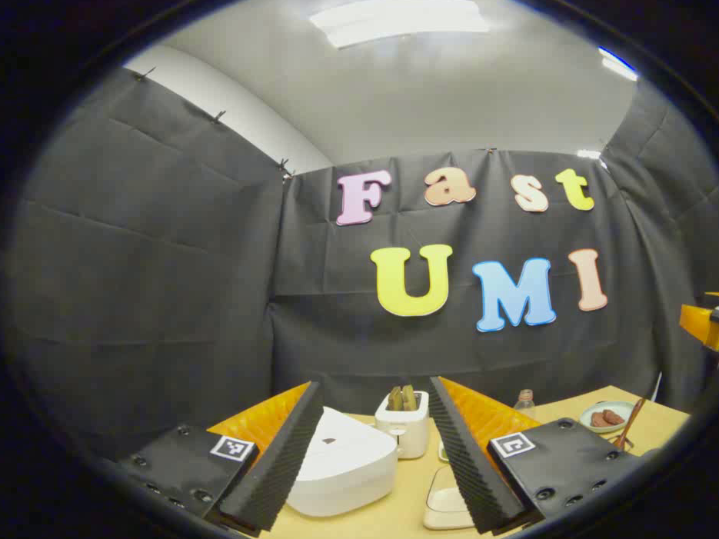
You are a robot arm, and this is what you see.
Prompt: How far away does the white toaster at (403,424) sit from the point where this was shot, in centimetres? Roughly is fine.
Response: 50 cm.

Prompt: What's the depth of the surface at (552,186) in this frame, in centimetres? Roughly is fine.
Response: 91 cm.

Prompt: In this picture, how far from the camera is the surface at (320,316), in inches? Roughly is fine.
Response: 43 in.

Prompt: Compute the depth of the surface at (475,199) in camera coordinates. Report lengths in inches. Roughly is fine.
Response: 41 in.

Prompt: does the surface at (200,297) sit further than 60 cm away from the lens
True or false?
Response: True.

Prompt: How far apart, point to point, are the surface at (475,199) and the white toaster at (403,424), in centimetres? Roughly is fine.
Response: 109 cm.

